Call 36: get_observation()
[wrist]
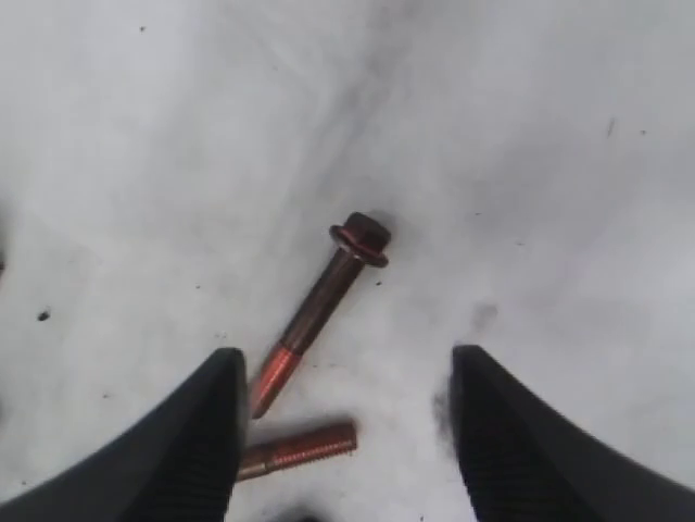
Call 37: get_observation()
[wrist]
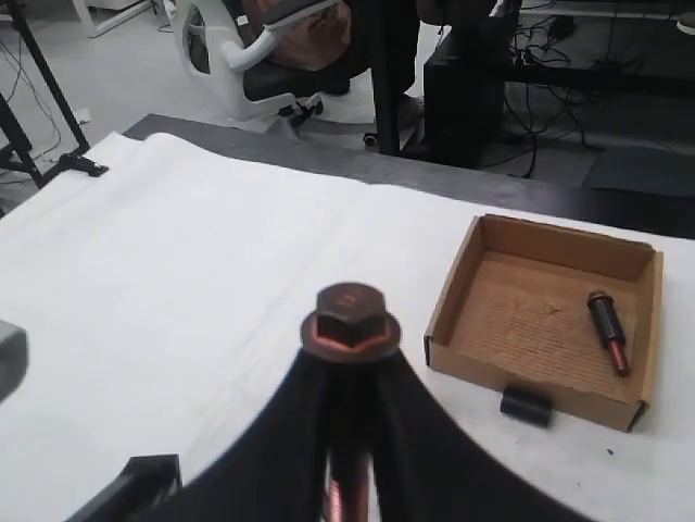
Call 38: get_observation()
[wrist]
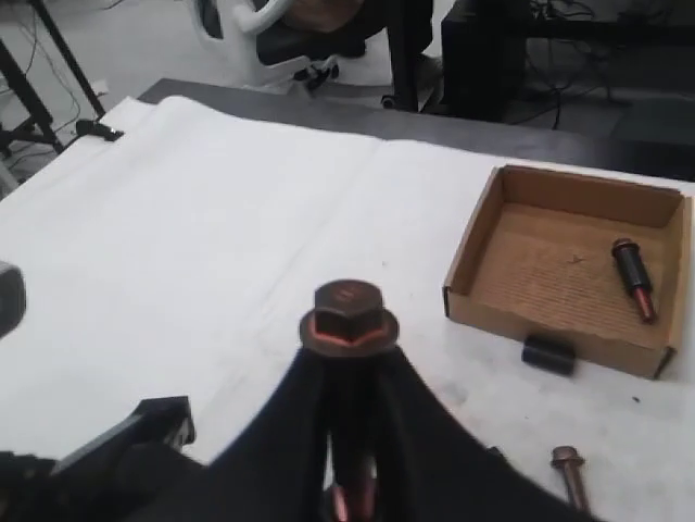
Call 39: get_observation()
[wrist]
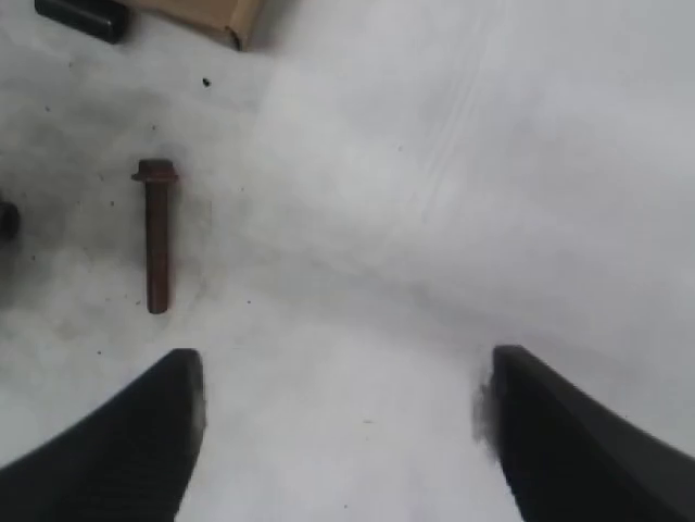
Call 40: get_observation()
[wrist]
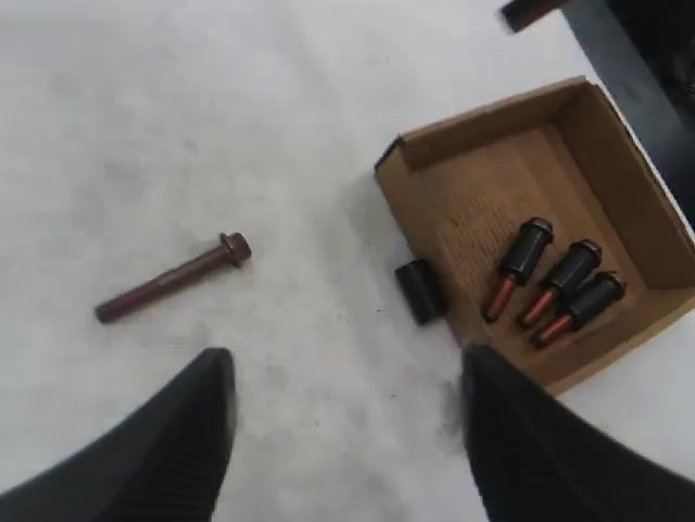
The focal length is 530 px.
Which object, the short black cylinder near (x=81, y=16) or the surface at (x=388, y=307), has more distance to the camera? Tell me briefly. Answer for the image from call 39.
The surface at (x=388, y=307).

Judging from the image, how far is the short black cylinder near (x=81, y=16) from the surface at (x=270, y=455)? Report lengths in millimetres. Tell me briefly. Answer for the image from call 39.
approx 224 millimetres

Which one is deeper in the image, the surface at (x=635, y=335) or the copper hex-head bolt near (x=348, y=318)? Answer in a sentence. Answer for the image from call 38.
The farther one is the surface at (x=635, y=335).

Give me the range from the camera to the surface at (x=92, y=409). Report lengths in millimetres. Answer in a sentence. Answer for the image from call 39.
I'd estimate 266 millimetres.

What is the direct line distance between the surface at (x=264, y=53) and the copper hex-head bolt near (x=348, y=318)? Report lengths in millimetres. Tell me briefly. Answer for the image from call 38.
1504 millimetres

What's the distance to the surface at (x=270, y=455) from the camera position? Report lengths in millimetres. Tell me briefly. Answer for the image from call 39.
Somewhere near 276 millimetres.

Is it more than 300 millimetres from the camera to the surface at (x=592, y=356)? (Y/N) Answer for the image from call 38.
Y

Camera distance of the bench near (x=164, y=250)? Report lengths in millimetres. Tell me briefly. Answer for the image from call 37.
Close to 575 millimetres.

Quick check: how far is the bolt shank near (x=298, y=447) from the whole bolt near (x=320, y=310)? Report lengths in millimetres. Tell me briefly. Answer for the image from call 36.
Straight line: 47 millimetres.

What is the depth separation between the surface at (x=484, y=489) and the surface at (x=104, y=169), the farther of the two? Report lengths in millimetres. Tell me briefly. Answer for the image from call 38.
Estimated 582 millimetres.

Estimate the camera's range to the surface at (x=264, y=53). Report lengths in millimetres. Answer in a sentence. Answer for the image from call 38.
It's roughly 1493 millimetres from the lens.

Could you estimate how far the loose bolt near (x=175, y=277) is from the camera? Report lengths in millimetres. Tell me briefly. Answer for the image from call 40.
About 252 millimetres.

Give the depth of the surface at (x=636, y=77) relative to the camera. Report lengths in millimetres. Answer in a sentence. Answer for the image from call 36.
I'd estimate 159 millimetres.

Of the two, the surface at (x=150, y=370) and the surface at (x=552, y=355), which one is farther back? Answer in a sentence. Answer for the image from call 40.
The surface at (x=552, y=355) is further away.

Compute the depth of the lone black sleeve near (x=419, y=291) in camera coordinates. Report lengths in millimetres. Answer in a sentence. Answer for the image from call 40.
The lone black sleeve near (x=419, y=291) sits about 286 millimetres away.

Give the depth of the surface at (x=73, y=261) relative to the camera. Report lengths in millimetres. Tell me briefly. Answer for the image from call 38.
About 545 millimetres from the camera.

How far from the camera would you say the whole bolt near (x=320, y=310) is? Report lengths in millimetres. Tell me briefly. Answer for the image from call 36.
Roughly 170 millimetres from the viewpoint.

